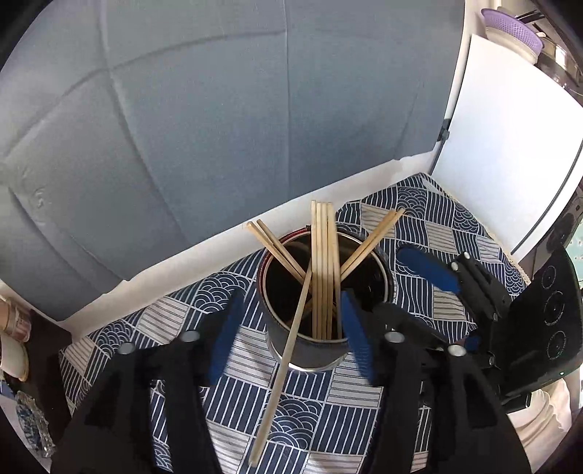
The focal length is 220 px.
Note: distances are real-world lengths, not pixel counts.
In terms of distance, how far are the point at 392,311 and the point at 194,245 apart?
33.9 cm

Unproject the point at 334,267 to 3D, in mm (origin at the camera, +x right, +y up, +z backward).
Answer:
(36, -24, -180)

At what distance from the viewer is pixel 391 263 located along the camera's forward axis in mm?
356

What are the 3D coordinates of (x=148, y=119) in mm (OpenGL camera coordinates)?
(-156, 130, -186)

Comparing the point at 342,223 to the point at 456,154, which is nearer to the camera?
the point at 342,223

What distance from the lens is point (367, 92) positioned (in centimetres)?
32.2

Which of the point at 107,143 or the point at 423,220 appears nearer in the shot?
the point at 107,143

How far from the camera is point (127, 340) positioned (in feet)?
0.85

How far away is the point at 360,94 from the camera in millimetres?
318

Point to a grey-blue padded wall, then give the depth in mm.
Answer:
(219, 109), 228 mm

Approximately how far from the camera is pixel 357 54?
0.25 m

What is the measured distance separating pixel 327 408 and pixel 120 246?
370mm

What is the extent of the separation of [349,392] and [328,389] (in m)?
0.03

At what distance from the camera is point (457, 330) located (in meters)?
0.27

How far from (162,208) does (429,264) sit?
12.50 inches

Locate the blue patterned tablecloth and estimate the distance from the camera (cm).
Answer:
[237,408], 22.0 cm

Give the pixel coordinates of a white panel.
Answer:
(510,146)

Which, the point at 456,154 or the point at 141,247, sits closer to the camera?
the point at 141,247

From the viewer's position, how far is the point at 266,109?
0.26m

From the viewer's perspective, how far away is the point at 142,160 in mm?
214

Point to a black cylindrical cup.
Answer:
(321,350)
